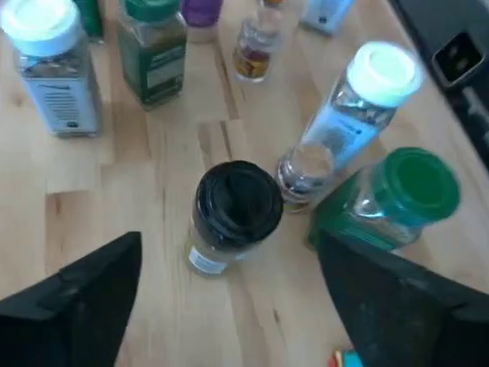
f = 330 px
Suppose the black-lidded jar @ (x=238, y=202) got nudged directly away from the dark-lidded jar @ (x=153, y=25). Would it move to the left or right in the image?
right
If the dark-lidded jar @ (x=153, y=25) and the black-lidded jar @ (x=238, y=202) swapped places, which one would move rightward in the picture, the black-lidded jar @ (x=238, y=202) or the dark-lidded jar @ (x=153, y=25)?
the dark-lidded jar
